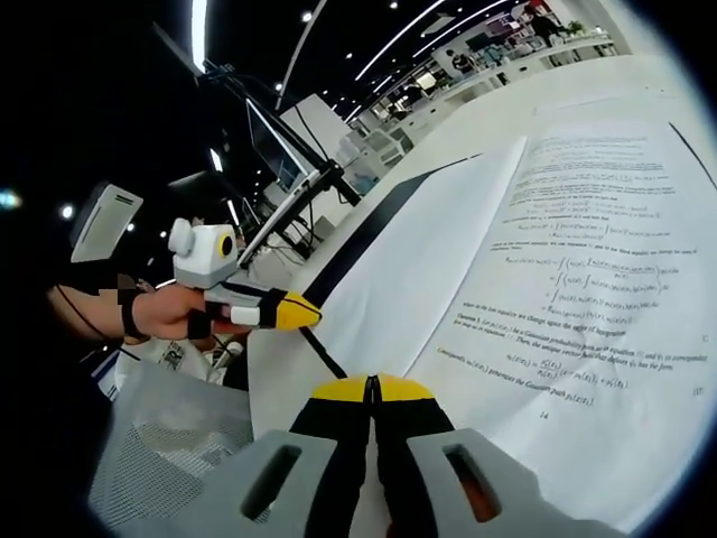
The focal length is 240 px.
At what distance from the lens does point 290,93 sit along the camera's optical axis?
3545mm

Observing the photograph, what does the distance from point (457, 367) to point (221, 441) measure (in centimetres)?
26.1

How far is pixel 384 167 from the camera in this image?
325.6 centimetres

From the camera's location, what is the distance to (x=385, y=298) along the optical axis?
0.618ft

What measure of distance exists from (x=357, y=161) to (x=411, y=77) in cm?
287.2

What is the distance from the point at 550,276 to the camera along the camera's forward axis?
9.1 centimetres

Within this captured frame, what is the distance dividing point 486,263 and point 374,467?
0.436 ft

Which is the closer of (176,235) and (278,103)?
(176,235)

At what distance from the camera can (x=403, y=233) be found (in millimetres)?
260

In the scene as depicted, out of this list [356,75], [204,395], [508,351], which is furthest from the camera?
[356,75]

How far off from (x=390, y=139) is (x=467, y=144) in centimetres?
287.4

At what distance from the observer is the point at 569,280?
0.263 feet

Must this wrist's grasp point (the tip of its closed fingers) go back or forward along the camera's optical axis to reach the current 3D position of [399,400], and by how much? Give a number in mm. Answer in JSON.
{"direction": "back", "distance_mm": 46}

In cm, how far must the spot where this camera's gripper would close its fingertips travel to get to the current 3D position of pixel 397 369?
1.5

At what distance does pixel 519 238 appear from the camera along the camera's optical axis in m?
0.123

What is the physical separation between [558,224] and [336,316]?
20.4cm

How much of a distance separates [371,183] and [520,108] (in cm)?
387.5

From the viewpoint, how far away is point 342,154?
12.525ft

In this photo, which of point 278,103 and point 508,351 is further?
point 278,103

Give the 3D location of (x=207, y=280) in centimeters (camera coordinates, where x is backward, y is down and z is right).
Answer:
(-20.7, 0.7, -16.7)

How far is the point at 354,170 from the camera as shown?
3987 millimetres

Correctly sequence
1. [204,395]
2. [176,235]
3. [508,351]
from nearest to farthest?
[508,351], [176,235], [204,395]

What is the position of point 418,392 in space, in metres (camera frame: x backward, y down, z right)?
(-0.086, 0.048, 0.020)

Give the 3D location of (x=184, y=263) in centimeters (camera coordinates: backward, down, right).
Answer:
(-19.9, -1.1, -19.7)

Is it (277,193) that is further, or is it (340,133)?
(277,193)

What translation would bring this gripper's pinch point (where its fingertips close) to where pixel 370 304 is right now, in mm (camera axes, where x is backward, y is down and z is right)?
(-76, -36, -2)

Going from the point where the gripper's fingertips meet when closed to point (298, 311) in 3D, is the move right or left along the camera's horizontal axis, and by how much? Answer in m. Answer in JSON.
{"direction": "left", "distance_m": 0.078}
